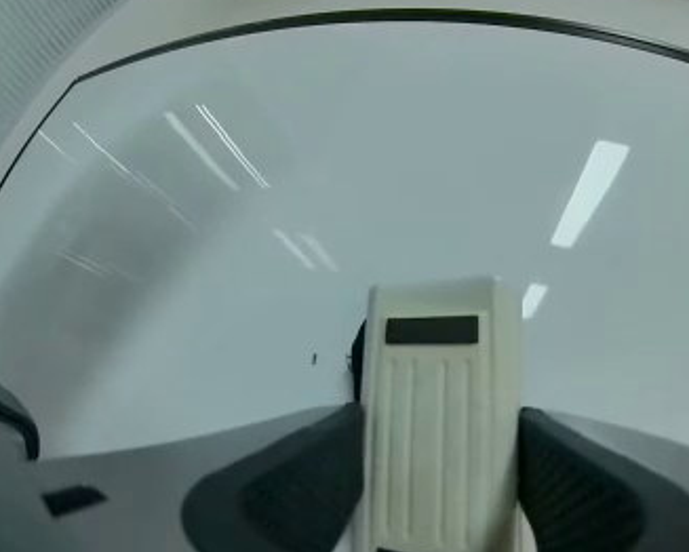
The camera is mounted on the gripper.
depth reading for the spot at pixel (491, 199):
12.7 cm.
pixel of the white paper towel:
White paper towel not found.
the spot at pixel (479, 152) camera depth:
13.7 cm.
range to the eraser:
9.3 cm.
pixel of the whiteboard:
(458, 182)
